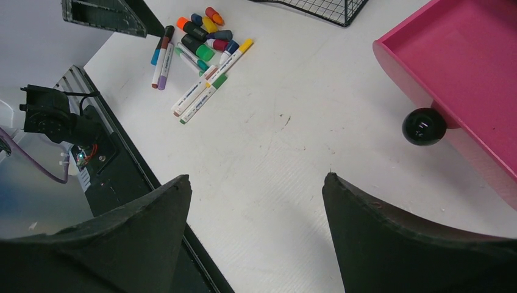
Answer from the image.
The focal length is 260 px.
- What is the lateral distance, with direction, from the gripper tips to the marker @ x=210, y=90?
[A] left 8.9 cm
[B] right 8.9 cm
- [A] left 8.9 cm
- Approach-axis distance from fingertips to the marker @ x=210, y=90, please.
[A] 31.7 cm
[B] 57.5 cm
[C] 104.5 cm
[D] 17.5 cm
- [A] 31.7 cm
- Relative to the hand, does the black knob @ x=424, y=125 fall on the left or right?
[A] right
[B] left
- [A] right
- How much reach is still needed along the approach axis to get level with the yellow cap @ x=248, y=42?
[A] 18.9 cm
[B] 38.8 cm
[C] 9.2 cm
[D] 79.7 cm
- [B] 38.8 cm
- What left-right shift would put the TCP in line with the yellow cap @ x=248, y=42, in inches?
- left 0.7 in
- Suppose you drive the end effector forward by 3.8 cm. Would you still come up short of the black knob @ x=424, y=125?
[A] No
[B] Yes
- [B] Yes
